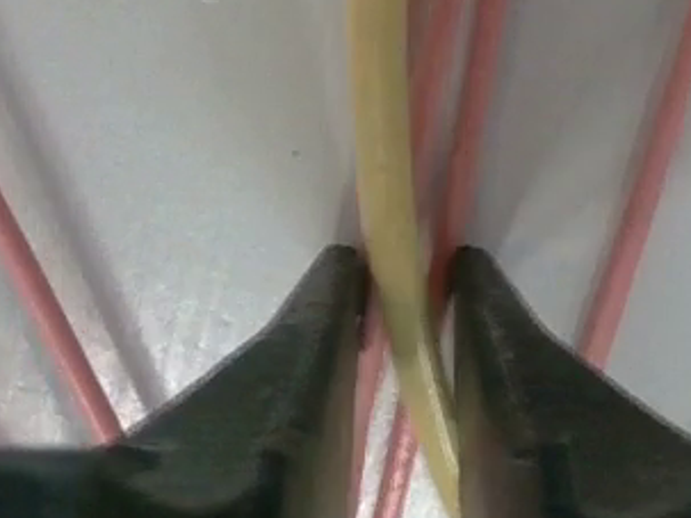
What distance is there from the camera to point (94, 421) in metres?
0.171

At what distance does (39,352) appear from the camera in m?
0.167

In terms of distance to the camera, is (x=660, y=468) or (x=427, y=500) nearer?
(x=660, y=468)

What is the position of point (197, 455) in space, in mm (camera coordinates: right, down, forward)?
(-11, 15, 78)

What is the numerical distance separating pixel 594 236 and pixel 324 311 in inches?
2.06

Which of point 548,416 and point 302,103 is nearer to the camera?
point 548,416

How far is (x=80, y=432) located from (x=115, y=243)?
4.0 centimetres

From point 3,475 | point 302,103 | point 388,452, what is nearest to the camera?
point 3,475

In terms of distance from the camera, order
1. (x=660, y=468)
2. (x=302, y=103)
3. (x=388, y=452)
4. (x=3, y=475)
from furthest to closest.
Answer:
1. (x=388, y=452)
2. (x=302, y=103)
3. (x=660, y=468)
4. (x=3, y=475)

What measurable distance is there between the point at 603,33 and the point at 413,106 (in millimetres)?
28

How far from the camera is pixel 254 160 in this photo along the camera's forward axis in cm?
14.5

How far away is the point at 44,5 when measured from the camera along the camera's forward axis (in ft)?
0.442

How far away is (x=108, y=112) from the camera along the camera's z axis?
0.143 metres

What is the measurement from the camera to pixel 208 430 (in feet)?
0.274

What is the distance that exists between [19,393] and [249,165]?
6.0cm

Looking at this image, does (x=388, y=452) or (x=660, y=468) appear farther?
(x=388, y=452)

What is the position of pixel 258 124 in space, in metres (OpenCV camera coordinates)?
(-0.012, -0.020, 0.142)

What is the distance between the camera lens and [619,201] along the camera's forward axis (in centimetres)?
14.4

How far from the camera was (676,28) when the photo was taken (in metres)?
0.129

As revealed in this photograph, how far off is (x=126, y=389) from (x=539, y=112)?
0.083 meters

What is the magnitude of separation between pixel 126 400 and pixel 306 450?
9.7 centimetres

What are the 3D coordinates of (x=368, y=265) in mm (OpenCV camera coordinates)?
(4, 1, 147)

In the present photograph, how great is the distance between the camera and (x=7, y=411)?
0.174 metres
